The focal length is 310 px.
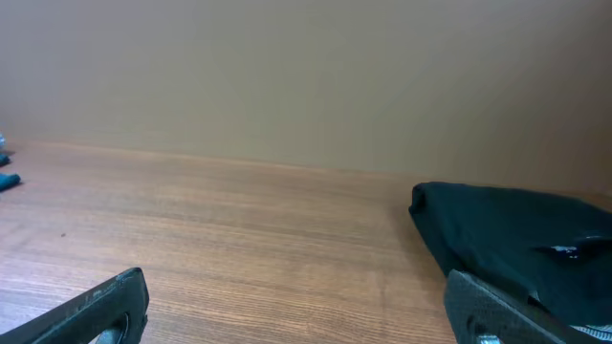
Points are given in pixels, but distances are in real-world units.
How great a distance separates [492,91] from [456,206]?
267mm

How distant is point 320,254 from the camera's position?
1.283 feet

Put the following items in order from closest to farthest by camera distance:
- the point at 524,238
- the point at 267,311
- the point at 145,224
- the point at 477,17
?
1. the point at 267,311
2. the point at 524,238
3. the point at 145,224
4. the point at 477,17

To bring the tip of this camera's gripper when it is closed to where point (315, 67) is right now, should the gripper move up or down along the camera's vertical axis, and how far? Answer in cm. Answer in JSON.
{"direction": "up", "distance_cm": 21.9}

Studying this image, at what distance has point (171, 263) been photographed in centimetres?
36.4

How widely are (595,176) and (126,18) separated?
0.91 m

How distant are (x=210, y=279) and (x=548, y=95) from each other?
0.61 metres

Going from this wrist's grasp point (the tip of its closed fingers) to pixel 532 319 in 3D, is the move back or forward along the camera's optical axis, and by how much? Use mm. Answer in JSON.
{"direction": "back", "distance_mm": 31}

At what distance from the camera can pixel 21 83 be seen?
0.64m

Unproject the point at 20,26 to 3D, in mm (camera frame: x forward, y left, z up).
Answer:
(584, 535, 274)

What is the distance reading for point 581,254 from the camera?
33.6 cm

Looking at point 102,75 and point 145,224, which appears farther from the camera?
point 102,75

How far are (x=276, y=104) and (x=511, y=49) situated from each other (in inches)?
15.99

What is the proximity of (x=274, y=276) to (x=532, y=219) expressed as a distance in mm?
323

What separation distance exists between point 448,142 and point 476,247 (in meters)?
0.31

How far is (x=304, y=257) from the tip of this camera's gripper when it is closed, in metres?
0.30

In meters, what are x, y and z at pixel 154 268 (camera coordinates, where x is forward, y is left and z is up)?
(0.353, 0.170, -0.113)

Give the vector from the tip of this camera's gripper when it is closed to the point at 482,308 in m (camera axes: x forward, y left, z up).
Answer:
(-0.017, -0.045, 0.000)

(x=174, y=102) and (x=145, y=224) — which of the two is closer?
(x=145, y=224)

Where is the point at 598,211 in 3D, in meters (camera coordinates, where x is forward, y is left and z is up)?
(0.401, -0.385, -0.053)

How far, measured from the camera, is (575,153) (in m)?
0.56

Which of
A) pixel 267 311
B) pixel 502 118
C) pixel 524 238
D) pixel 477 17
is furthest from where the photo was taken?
pixel 502 118

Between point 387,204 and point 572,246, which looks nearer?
point 572,246

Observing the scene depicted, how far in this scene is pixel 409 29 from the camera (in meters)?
0.51

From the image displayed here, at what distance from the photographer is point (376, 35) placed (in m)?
0.52

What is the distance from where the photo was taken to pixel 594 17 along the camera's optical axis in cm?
47.0

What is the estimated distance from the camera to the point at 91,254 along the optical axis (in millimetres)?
370
